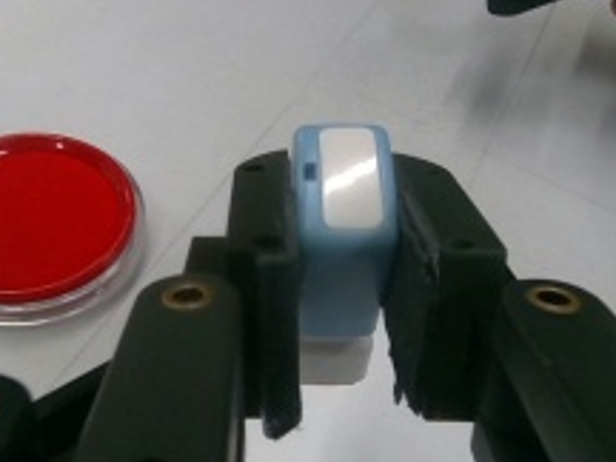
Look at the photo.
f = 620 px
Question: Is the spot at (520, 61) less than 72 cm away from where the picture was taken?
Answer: Yes.

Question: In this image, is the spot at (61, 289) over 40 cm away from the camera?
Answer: No.

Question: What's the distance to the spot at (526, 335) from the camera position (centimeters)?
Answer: 7.2 cm.

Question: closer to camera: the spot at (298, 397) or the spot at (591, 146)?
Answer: The spot at (298, 397).

